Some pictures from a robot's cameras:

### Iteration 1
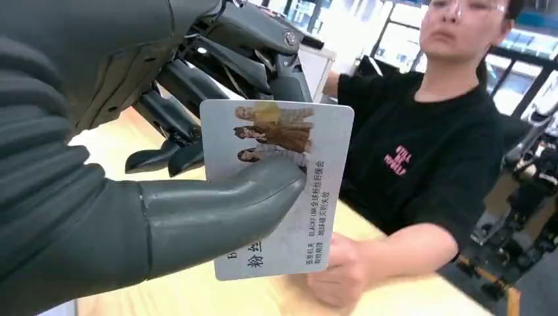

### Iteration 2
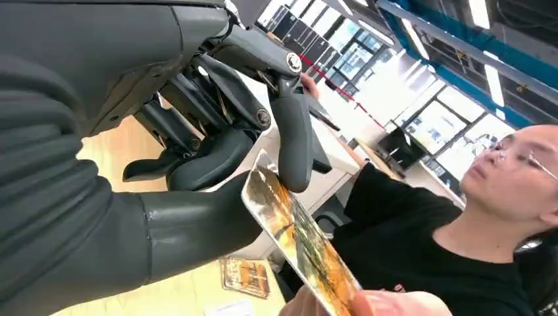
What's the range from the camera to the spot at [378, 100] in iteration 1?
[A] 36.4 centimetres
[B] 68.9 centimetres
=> B
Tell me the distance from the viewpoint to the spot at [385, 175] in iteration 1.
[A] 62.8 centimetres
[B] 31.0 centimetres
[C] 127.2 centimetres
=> A
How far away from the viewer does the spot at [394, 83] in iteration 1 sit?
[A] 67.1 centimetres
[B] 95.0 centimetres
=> A
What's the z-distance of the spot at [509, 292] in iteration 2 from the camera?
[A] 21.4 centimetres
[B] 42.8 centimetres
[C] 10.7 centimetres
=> B
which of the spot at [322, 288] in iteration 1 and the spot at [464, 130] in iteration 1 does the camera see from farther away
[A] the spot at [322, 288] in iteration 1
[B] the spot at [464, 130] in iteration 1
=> B
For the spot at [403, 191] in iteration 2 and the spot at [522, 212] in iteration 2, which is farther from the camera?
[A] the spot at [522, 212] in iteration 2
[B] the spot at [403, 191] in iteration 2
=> B
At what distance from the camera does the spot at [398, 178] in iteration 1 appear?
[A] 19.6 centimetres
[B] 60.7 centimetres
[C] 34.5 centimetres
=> B
